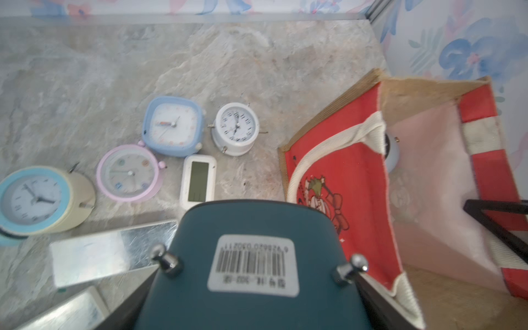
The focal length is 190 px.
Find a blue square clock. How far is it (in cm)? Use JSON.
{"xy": [173, 123], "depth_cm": 31.0}
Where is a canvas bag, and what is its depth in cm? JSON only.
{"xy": [332, 168], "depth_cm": 24.0}
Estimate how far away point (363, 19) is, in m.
0.563
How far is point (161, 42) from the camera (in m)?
0.372
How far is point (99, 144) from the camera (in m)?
0.308
